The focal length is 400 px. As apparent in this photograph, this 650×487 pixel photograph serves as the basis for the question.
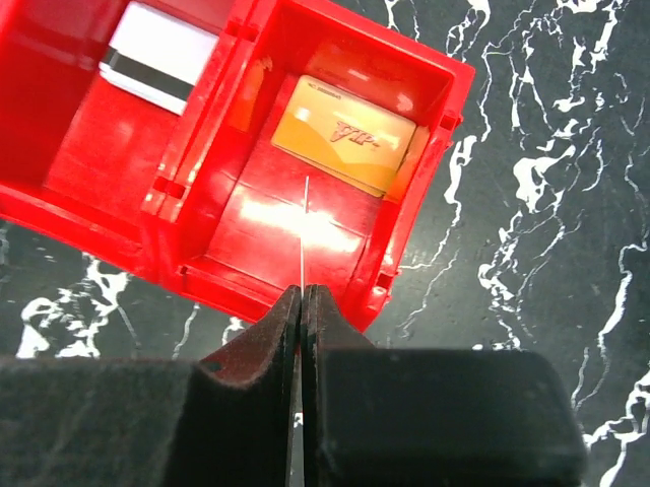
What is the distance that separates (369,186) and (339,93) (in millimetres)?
67

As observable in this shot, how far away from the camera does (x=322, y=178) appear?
0.278 m

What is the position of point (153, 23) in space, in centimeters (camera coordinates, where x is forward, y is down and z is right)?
(27.1, -15.3, -11.8)

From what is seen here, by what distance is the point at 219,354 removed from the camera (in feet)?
0.277

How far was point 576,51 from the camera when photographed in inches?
11.49

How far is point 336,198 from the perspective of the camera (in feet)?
0.911

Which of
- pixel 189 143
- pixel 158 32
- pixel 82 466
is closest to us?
pixel 82 466

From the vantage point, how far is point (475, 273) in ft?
0.923

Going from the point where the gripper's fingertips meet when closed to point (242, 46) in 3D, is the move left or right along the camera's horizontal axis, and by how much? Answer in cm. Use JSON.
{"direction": "left", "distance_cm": 3.5}

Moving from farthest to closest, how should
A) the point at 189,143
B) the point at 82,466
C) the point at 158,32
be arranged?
1. the point at 158,32
2. the point at 189,143
3. the point at 82,466

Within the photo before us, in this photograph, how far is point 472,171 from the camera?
0.935ft

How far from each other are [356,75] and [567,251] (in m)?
0.193

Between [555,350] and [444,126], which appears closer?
[444,126]

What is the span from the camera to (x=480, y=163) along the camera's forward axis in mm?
285

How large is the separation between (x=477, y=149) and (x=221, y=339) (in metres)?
0.225

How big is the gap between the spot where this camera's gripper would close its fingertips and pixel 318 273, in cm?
12.7

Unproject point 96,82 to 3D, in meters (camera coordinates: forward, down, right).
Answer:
(0.275, -0.115, -0.159)

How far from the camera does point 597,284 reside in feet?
0.932

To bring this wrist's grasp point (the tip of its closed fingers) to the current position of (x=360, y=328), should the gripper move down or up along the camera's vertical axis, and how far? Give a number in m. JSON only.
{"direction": "down", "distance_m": 0.026}

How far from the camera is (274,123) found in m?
0.277

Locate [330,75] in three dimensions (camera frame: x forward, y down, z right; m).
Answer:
(0.263, -0.114, 0.003)

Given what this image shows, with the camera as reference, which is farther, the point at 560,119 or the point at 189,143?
the point at 560,119

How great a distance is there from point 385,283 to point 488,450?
174 millimetres

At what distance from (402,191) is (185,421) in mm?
192

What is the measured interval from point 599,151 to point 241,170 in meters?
0.259

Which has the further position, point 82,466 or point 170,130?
point 170,130

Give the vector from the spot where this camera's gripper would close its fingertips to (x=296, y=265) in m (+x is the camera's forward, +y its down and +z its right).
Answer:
(0.125, -0.004, -0.012)
